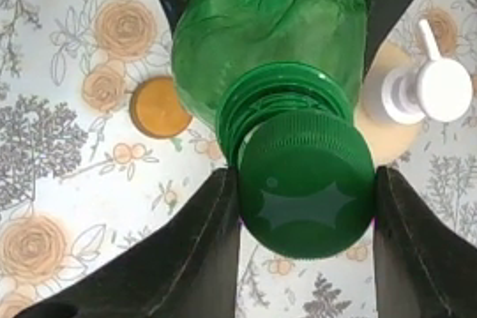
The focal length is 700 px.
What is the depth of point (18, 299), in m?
0.41
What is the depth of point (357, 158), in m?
0.14
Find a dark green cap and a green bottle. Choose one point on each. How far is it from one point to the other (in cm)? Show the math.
Dark green cap: pixel (304, 168), depth ≈ 13.4 cm
Green bottle: pixel (269, 39), depth ≈ 17.9 cm
Gap in the image plane ≈ 3.0 cm
Depth gap = 17.9 - 13.4 = 4.5 cm
Distance = √(gap in the image plane² + depth gap²) = √(3.0² + 4.5²) = 5.4 cm
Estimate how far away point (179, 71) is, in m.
0.20
